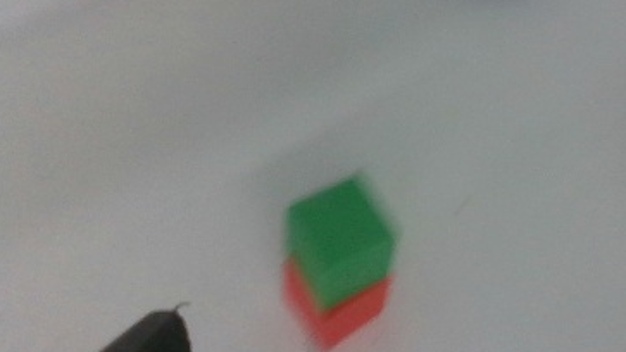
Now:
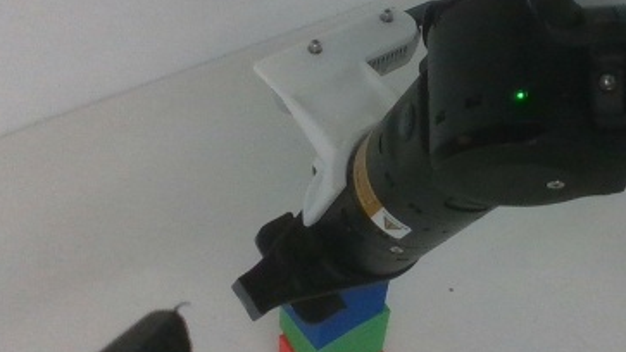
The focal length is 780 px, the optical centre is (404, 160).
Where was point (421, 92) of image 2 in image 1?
moved
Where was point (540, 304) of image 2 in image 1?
[551, 224]
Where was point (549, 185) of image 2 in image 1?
moved
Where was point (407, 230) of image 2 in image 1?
moved
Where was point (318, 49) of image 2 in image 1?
moved
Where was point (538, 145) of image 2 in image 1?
moved
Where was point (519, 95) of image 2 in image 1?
moved
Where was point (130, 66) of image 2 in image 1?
out of view
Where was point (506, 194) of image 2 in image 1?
moved
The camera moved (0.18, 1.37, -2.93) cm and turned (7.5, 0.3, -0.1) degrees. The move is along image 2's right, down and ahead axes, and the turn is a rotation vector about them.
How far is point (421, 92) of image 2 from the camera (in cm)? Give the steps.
Same point in image 1: it moved, so can't triangulate
Estimated depth ≈ 25.9 cm
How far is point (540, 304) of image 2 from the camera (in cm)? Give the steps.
Same point in image 1: (551, 224)
Lens distortion: small
Without the rotation = (551, 224) rotated by (-7.5, -0.3, 0.1) degrees = (549, 329)
Shift in y = 329 - 304 = 25 px
Pixels from centre = 329 - 160 = 169 px
Depth = (focal length × move down - pixels from centre × move ahead) / shift = (780 × 1.37 - 169 × (-2.93)) / 25 = (1068.6 - (-495.17)) / 25 = 1563.77 / 25 = 62.6 cm
